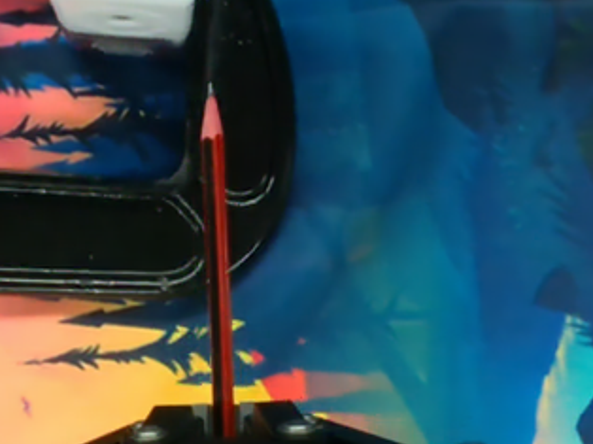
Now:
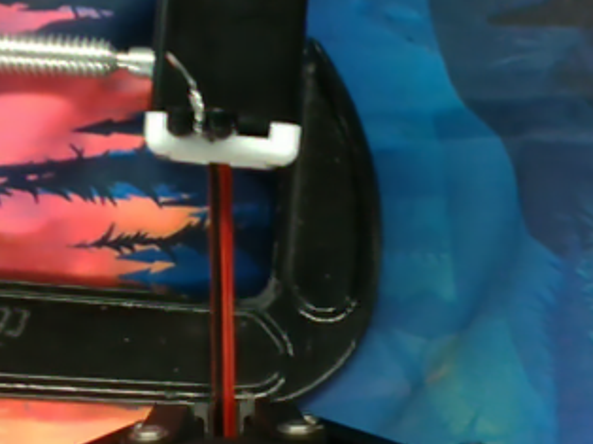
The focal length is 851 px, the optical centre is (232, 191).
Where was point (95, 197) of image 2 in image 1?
[8, 88]
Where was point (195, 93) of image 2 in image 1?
out of view
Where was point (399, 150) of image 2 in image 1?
[311, 29]
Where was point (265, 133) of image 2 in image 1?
out of view
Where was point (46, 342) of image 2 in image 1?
out of view
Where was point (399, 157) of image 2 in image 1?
[311, 36]
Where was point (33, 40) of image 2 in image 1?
out of view
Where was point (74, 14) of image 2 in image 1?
out of view
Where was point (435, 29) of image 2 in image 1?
out of view
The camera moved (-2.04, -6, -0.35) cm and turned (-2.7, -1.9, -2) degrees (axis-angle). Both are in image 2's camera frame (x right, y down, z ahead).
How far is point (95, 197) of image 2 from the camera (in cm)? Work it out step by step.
In image 1: (8, 88)
Lens distortion: small
Without the rotation = (8, 88) rotated by (2.7, 1.9, 2) degrees = (41, 41)
Shift in y = 41 - 197 = -156 px
Pixels from centre = 41 - 191 = -150 px
Depth = (focal length * move down - pixels from centre * move ahead) / shift = (851 * (-6) - (-150) * (-0.35)) / (-156) = (-5106 - 52.5) / (-156) = -5158.5 / (-156) = 33.1 cm
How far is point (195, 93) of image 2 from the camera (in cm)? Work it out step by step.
In image 1: out of view, so can't triangulate
Estimated depth ~ 24.6 cm
